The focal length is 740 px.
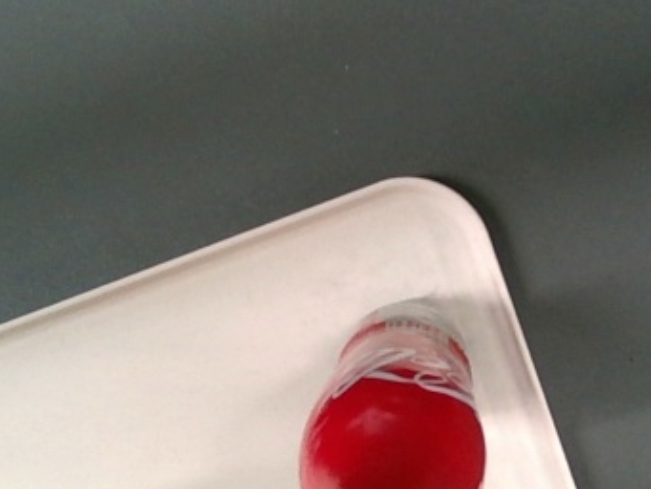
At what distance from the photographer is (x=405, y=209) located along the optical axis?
304mm

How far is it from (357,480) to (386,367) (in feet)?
0.149

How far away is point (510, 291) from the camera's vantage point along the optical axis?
0.982ft

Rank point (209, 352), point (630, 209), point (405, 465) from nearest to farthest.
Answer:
point (405, 465)
point (630, 209)
point (209, 352)

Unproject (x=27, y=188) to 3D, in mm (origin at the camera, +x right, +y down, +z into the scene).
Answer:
(-127, -23, 336)

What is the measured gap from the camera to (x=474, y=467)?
18.4cm

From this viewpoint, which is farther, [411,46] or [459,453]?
[411,46]

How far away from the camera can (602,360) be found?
294 mm

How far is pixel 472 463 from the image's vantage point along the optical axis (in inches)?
7.21

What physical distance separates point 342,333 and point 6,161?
16.2 cm

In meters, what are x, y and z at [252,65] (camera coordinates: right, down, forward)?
(-0.029, -0.073, 0.313)

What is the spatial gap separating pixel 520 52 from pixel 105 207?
0.185 metres

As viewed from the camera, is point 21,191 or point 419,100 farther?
point 21,191

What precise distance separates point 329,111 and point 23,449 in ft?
0.673

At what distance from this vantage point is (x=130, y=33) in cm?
32.2

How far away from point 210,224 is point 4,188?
9.2 centimetres

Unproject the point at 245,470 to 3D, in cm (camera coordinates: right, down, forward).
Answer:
(-3.5, 10.0, 32.5)

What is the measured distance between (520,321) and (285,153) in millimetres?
120

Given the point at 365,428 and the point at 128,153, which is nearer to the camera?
the point at 365,428

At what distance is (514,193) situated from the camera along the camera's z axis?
29.6 centimetres

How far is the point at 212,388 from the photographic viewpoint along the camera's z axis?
325 millimetres

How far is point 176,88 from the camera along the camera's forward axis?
32.0 cm

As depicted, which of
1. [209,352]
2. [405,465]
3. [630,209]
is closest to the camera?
[405,465]
